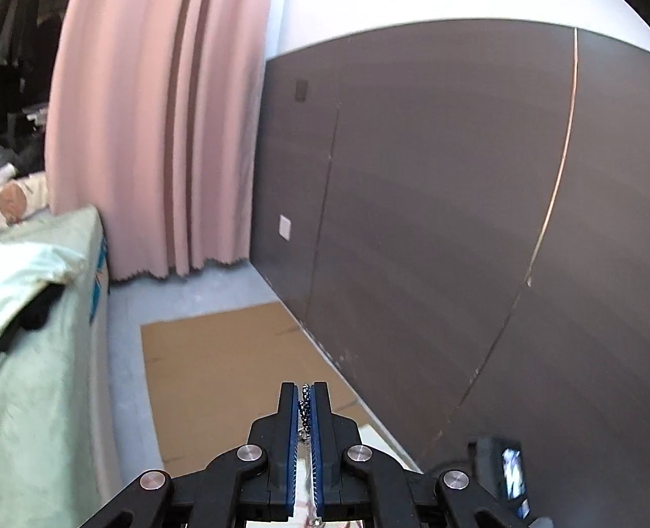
- Estimate how far from the lens the surface at x=234, y=256 is. A rough figure will do.
- Approximately 169 cm.
- I'm checking: the surface at x=149, y=277 further than 80 cm from the camera? (yes/no)
- Yes.
- The surface at x=124, y=389 and the surface at x=380, y=445: distance? A rough figure will do.
- Approximately 92 cm.
